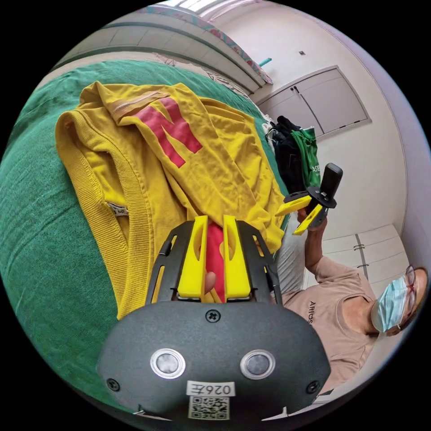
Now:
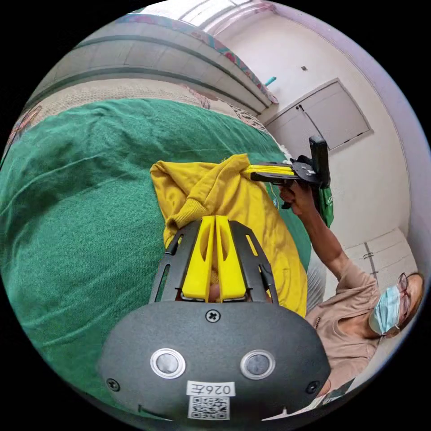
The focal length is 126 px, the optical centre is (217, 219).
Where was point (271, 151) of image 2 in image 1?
[247, 111]
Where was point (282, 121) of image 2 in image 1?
[275, 101]
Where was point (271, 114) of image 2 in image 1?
[264, 94]
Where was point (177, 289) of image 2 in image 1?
on the gripper
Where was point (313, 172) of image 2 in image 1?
moved
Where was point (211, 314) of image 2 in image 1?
on the gripper
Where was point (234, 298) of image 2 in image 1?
on the gripper
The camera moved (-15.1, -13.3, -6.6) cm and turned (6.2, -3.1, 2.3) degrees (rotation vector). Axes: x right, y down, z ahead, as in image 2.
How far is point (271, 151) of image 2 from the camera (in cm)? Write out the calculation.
Same point in image 1: (247, 111)
Lens distortion: too large to triangulate
Depth by eye ≈ 64.2 cm
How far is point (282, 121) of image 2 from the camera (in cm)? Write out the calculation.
Same point in image 1: (275, 101)
Lens distortion: too large to triangulate
Depth by eye ≈ 151.5 cm
